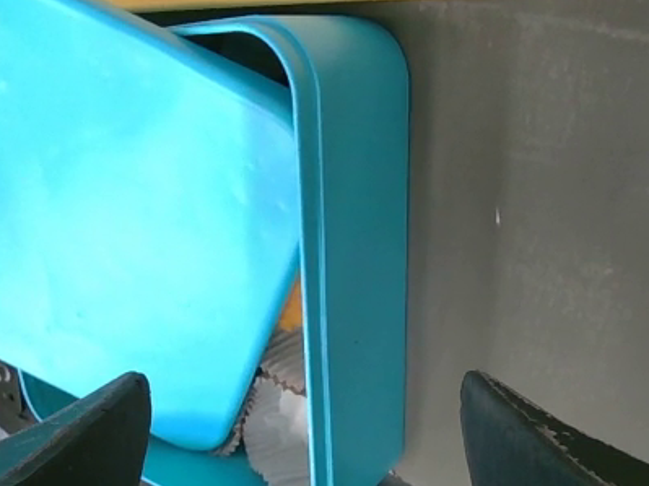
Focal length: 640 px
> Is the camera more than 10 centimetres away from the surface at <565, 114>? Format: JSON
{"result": true}
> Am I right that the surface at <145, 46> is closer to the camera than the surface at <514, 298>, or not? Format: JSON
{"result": true}
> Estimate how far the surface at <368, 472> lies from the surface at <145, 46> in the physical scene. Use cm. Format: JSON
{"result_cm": 16.5}
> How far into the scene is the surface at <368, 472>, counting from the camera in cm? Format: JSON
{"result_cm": 23.4}
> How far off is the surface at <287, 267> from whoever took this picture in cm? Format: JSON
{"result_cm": 20.6}
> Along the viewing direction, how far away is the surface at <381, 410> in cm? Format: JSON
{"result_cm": 23.5}
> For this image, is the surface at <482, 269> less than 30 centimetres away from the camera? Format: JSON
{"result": true}
